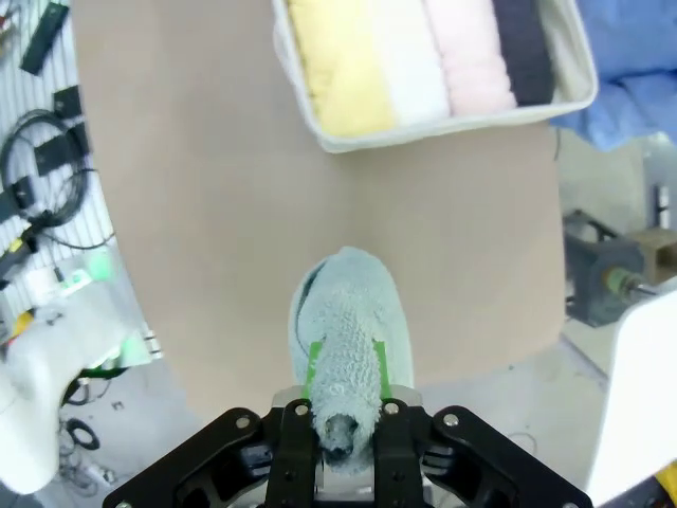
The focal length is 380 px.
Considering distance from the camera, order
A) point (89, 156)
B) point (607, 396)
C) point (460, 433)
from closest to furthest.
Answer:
point (460, 433) < point (89, 156) < point (607, 396)

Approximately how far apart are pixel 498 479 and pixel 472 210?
1.391 feet

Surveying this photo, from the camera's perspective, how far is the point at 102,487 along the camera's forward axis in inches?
69.96

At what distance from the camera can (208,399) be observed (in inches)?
21.26

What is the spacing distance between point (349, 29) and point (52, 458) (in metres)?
0.626

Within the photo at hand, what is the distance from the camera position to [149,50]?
39.4 cm

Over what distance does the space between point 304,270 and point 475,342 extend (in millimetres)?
265

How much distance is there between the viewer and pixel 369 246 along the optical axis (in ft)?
1.553

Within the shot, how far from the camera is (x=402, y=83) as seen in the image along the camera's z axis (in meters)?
0.345

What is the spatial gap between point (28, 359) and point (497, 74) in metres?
0.680

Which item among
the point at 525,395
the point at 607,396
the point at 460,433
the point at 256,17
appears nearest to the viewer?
the point at 460,433

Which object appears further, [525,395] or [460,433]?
[525,395]

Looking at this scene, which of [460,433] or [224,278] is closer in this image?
[460,433]

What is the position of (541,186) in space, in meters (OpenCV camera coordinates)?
(0.268, -0.101, 0.456)

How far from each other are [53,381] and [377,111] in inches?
21.31

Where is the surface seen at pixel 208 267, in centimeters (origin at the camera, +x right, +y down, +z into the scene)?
(-17.0, 0.6, 47.9)

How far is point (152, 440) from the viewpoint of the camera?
1.656 meters

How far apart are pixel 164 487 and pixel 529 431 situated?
6.984 feet

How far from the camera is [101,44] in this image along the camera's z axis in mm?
386

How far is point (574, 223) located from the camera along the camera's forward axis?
136.3 centimetres

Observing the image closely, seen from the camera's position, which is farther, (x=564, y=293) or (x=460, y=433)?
(x=564, y=293)

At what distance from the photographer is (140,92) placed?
410 millimetres

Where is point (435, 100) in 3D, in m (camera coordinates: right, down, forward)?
(0.096, -0.163, 0.354)
